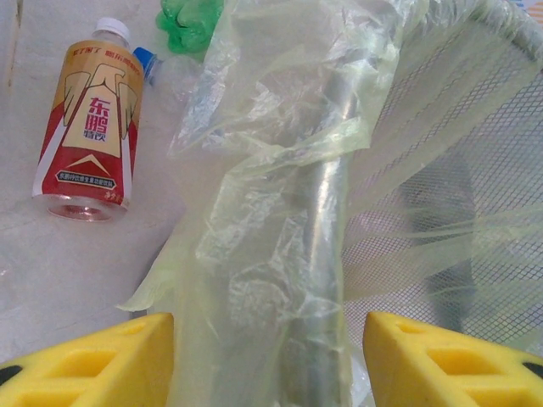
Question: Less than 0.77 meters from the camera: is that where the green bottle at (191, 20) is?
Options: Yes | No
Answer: Yes

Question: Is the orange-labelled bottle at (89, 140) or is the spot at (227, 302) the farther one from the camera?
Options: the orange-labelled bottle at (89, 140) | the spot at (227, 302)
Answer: the orange-labelled bottle at (89, 140)

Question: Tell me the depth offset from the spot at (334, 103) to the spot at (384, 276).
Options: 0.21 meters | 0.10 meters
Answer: 0.21 meters

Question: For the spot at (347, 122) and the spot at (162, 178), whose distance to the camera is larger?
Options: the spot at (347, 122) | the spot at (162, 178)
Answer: the spot at (162, 178)

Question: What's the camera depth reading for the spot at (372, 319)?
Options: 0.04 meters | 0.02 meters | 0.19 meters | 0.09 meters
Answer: 0.09 meters

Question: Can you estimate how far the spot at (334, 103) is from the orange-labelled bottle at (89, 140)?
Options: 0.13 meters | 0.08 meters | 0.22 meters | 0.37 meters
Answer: 0.22 meters

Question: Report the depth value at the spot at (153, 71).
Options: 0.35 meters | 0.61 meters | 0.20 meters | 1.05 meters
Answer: 0.35 meters

